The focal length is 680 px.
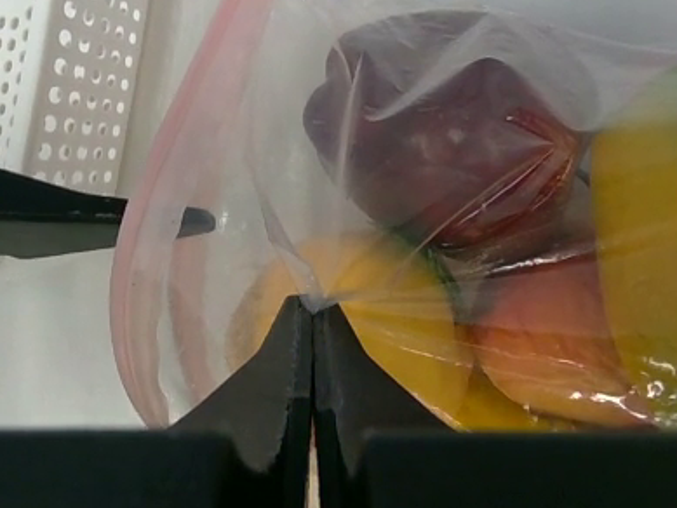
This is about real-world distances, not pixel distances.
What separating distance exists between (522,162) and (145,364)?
0.126 metres

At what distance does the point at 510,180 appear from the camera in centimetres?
18.5

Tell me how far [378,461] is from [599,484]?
0.011m

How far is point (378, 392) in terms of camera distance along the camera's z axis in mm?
93

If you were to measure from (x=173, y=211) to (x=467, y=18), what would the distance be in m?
0.137

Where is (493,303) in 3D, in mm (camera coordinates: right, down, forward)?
(42, 13, 187)

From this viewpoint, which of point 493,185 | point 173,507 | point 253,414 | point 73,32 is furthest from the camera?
point 73,32

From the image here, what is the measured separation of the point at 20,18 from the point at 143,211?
227 millimetres

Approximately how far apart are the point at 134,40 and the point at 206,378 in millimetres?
179

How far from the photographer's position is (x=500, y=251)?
7.50 inches

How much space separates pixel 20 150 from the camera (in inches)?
9.84

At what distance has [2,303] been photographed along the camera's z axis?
1.199ft

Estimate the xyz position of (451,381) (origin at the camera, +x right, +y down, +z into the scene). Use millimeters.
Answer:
(30, 34, 182)

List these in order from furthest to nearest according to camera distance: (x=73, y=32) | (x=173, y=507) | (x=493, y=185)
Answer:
1. (x=73, y=32)
2. (x=493, y=185)
3. (x=173, y=507)

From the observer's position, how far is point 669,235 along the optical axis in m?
0.165

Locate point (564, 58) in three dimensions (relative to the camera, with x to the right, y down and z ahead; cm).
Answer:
(8.3, -7.2, 24.8)

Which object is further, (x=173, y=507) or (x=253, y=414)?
(x=253, y=414)

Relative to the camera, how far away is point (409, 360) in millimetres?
182

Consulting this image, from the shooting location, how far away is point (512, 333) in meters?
0.182

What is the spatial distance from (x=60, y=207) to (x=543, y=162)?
0.427 ft

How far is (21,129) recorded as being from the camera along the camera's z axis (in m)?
0.250

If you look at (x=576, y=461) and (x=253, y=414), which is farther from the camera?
(x=253, y=414)
